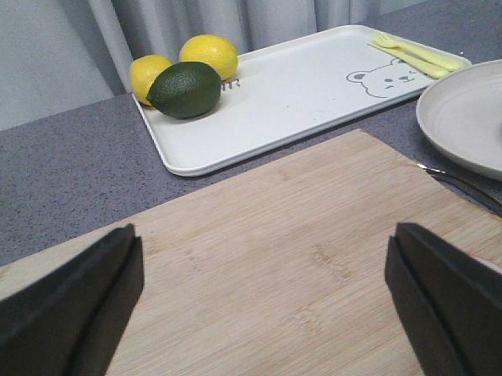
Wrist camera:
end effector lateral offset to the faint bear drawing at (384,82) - 6.0 in to the right.
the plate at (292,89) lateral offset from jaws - 1.7 in to the right.
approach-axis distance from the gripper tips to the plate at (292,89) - 16.5 in.
